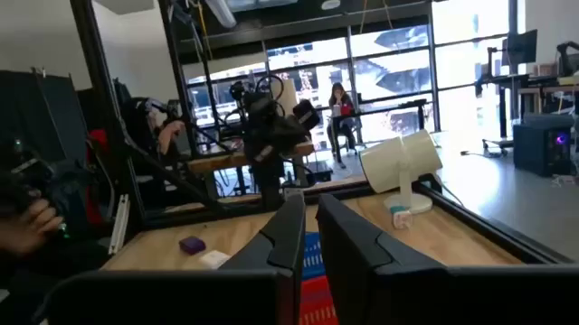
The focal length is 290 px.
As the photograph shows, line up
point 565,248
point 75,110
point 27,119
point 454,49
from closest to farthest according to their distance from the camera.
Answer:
point 565,248 → point 27,119 → point 75,110 → point 454,49

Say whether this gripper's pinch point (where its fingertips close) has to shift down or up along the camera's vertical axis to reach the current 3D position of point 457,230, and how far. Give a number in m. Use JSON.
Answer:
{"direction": "down", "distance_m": 0.109}

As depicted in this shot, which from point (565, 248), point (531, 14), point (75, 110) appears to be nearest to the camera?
point (565, 248)

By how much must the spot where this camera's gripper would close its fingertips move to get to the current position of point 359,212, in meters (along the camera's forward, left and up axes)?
(0.564, -0.154, -0.102)

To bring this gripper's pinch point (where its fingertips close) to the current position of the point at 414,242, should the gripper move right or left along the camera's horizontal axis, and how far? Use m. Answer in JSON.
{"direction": "right", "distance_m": 0.212}

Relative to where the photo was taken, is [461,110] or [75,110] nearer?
[75,110]

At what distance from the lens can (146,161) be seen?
2.458ft

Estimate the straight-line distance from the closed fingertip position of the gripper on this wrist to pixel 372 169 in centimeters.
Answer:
54.7

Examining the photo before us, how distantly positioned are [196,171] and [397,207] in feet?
4.71

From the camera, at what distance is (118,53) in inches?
138.34

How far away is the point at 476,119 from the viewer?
4248mm

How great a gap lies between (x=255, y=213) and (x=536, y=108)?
3768 millimetres

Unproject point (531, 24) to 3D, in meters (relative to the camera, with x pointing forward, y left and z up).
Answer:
(3.579, -2.997, 1.661)

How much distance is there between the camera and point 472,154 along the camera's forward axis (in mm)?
3896

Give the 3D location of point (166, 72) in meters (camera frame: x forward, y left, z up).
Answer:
(3.528, 1.455, 1.051)

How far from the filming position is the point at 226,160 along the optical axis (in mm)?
1778

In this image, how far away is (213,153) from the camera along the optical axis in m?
1.96

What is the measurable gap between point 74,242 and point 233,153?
3.606 ft

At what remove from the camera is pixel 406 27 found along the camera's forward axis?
163.31 inches

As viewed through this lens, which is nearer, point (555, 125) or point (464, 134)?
point (555, 125)

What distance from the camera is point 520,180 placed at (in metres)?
2.85

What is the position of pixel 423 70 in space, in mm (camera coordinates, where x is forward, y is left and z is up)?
(4227, -1965, 1287)

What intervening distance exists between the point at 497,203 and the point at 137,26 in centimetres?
418.5

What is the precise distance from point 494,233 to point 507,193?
269.2 centimetres

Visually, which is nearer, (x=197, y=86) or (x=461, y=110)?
(x=197, y=86)

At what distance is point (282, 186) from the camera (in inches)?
31.68

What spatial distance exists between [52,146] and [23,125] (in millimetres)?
315
